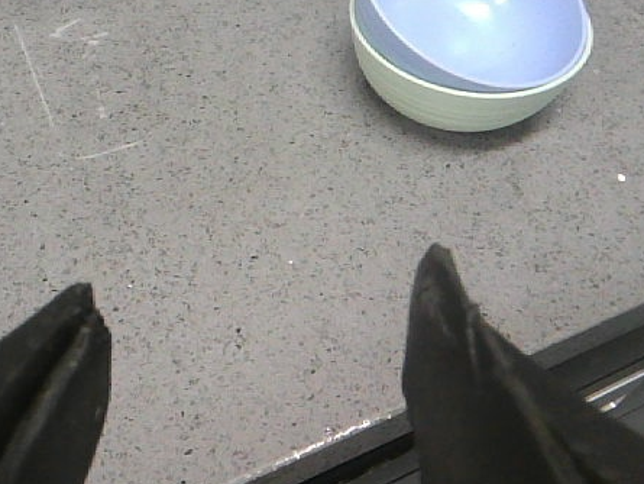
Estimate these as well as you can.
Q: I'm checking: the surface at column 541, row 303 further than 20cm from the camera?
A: yes
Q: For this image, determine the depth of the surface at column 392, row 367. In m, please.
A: 0.335m
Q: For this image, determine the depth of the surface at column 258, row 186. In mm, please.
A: 390mm
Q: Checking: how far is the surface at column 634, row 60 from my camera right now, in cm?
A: 46.9cm
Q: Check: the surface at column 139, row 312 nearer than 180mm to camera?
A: no
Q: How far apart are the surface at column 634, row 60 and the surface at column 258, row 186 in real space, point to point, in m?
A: 0.264m
